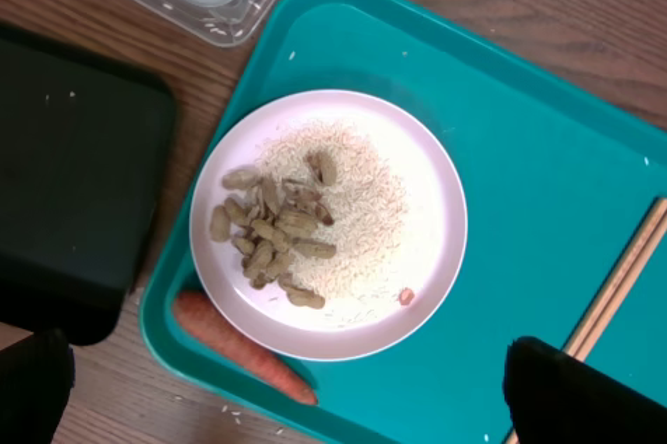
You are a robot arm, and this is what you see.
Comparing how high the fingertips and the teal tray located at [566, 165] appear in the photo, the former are lower.
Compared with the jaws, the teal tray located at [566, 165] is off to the right.
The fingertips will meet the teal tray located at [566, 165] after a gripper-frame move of 195 mm right, 51 mm down and 224 mm forward.
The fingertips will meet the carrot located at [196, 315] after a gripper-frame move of 63 mm left, 140 mm down and 172 mm forward.
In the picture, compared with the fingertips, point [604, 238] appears higher.
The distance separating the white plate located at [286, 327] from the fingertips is 244 mm.
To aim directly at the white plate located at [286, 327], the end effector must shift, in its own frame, down.
